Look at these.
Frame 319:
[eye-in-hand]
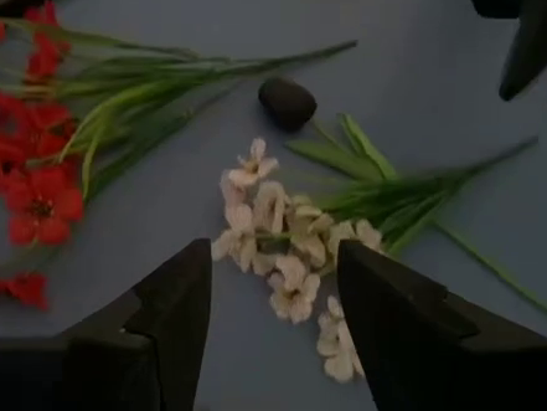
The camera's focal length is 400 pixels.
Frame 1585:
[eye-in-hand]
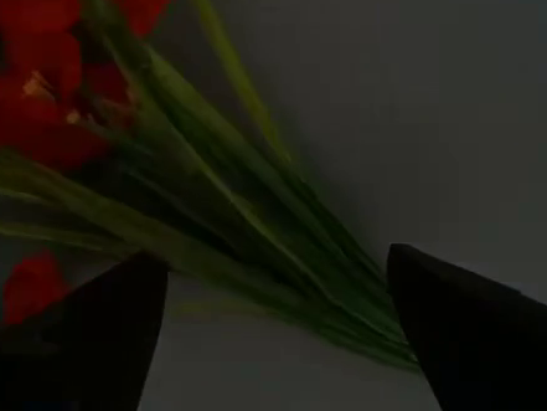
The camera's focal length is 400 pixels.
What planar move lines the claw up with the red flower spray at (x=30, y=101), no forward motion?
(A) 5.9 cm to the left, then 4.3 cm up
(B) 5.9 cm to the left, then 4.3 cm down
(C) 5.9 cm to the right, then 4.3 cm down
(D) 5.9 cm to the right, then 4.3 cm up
A
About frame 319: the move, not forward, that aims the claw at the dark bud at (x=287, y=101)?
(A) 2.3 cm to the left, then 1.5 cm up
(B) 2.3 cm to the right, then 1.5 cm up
B
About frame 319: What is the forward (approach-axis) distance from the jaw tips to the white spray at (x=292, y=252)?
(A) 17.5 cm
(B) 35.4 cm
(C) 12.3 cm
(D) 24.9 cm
C
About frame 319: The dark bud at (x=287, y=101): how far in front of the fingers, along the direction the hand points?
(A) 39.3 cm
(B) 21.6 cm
B
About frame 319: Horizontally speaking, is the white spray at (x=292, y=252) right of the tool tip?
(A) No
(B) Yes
B
